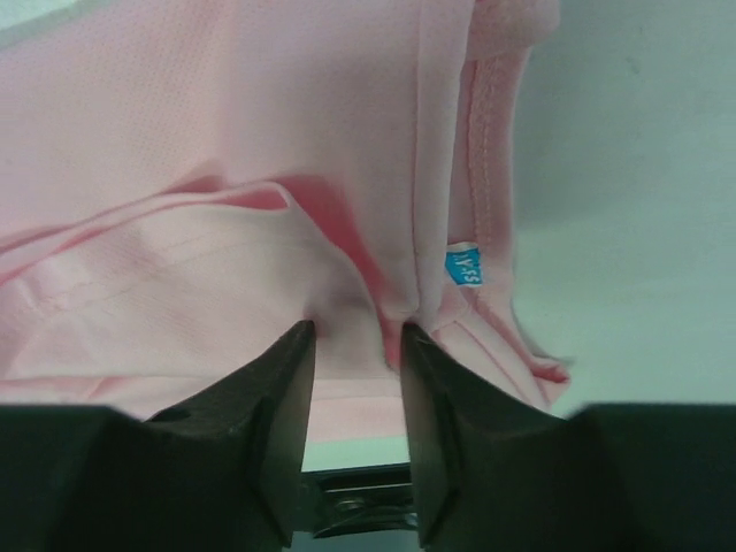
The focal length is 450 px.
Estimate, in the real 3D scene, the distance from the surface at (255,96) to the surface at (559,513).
10.8 centimetres
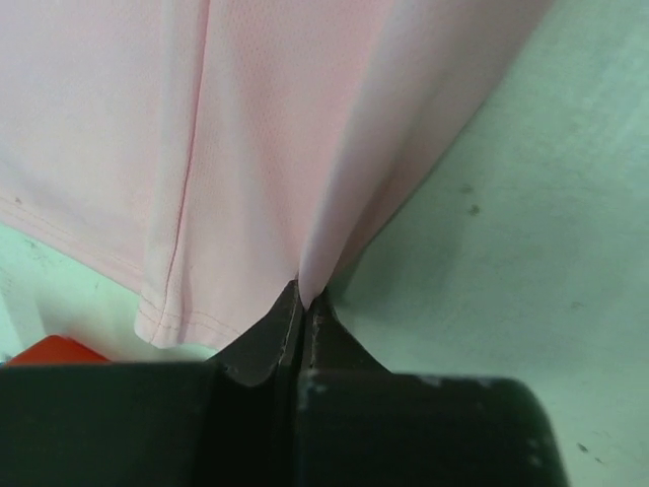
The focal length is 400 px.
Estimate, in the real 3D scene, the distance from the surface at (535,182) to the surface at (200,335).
15.8 centimetres
